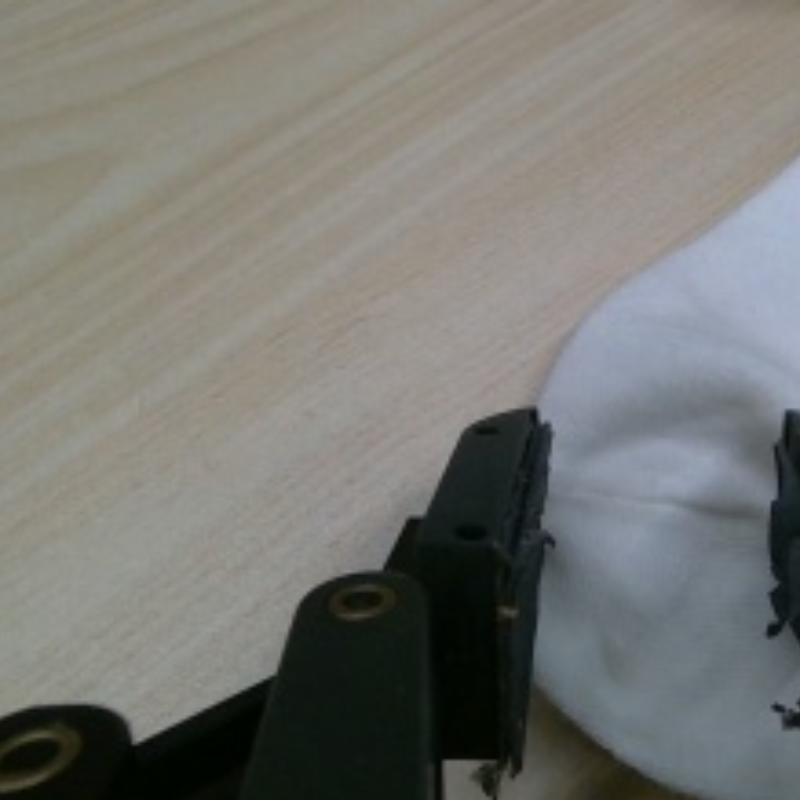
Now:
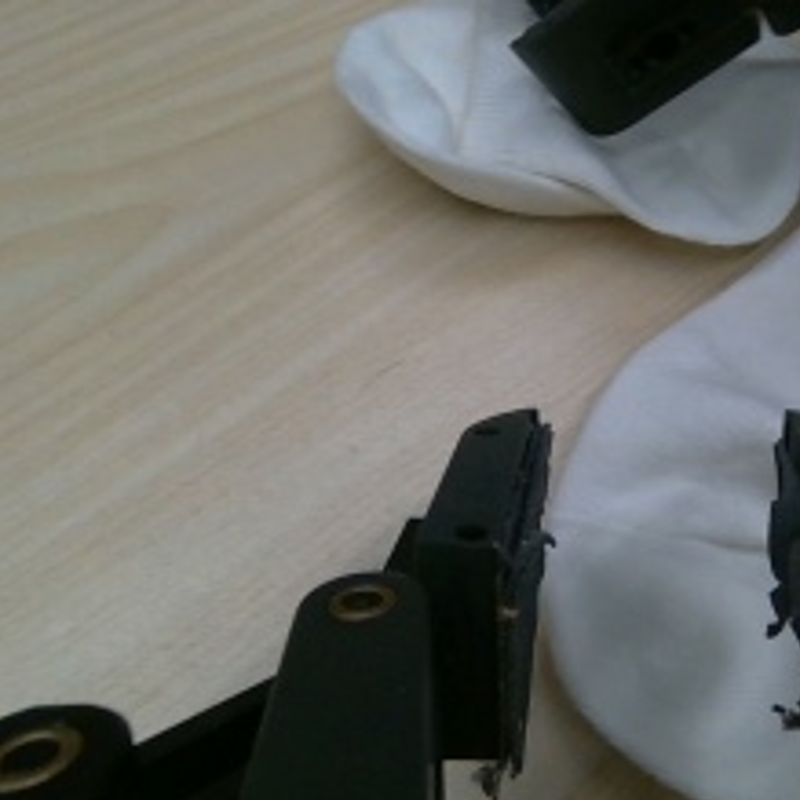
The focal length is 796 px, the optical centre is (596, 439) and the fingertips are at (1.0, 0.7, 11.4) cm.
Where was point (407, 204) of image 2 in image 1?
[371, 147]
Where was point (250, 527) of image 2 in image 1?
[195, 502]
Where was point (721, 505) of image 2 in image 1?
[700, 465]
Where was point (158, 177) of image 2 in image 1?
[101, 123]
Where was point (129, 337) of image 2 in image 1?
[65, 297]
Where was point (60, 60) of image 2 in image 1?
out of view
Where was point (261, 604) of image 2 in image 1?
[205, 587]
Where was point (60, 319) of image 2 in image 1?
out of view
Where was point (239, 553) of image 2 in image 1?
[183, 531]
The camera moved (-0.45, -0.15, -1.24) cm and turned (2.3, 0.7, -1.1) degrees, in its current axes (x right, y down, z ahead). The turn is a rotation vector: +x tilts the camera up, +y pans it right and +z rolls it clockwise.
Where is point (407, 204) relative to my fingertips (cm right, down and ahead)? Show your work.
Match in image 1: (371, 147)
Lens distortion: small
With the camera's turn undone = (371, 147) rotated by (-2.3, -0.7, 1.1) degrees = (369, 178)
Disparity in x = 369 − 407 = -38 px
Pixels from centre = 369 − 596 = -227 px
Depth = (focal length × move right − pixels from centre × move ahead) ÷ disparity = (796 × (-0.45) − (-227) × (-1.24)) ÷ (-38) = (-358.2 − 281.48) ÷ (-38) = -639.68 ÷ (-38) = 16.8 cm
Right of the camera = (x − centre x) × depth ÷ focal length = (407 − 596) × 16.8 ÷ 796 = -4.0 cm
Down from the camera = (y − centre y) × depth ÷ focal length = (204 − 439) × 16.8 ÷ 796 = -5.0 cm
From the fingertips = (right, down, depth) − fingertips = (-4.0, -5.0, 16.8) − (1.0, 0.7, 11.4) = (-5.0, -5.7, 5.4) cm
Between the fingers? no
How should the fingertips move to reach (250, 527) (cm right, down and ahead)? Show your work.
Match in image 1: (195, 502)
Lens distortion: small
With the camera's turn undone = (195, 502) rotated by (-2.3, -0.7, 1.1) degrees = (180, 527)
Disparity in x = 180 − 250 = -70 px
Pixels from centre = 180 − 596 = -416 px
Depth = (focal length × move right − pixels from centre × move ahead) ÷ disparity = (796 × (-0.45) − (-416) × (-1.24)) ÷ (-70) = (-358.2 − 515.84) ÷ (-70) = -874.04 ÷ (-70) = 12.5 cm
Right of the camera = (x − centre x) × depth ÷ focal length = (250 − 596) × 12.5 ÷ 796 = -5.4 cm
Down from the camera = (y − centre y) × depth ÷ focal length = (527 − 439) × 12.5 ÷ 796 = 1.4 cm
From the fingertips = (right, down, depth) − fingertips = (-5.4, 1.4, 12.5) − (1.0, 0.7, 11.4) = (-6.4, 0.7, 1.1) cm
Between the fingers? no
